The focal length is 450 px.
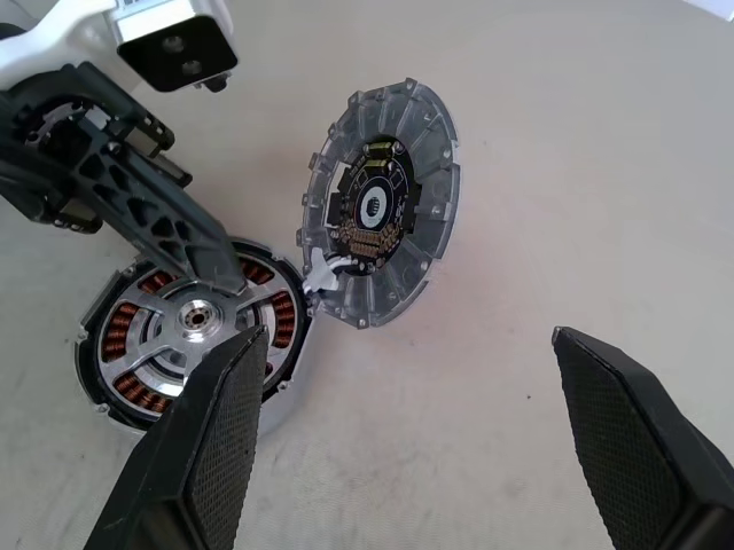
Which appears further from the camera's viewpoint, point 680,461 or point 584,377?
point 584,377

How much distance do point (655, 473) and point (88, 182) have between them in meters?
0.14

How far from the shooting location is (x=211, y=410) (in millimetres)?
65

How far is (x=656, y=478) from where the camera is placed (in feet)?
0.20

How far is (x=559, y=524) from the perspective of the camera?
0.392 ft

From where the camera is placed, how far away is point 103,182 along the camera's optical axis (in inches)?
4.97

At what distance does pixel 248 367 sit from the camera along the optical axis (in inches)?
3.14

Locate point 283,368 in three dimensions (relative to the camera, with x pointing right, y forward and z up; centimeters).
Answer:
(-2.3, 13.6, -2.6)

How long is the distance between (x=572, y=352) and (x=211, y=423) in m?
0.07

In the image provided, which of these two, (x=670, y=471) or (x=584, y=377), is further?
(x=584, y=377)

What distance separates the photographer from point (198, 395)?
0.07 meters

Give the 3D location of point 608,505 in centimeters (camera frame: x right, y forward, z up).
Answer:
(4.0, 7.3, -3.7)

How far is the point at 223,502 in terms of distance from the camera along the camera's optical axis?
0.219 feet

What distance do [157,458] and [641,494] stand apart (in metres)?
0.07

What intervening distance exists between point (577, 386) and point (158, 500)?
0.07 meters

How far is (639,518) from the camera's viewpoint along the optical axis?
64 mm

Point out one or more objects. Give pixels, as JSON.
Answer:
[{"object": "silver spoked rotor", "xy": [189, 325]}, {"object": "lid", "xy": [379, 218]}]
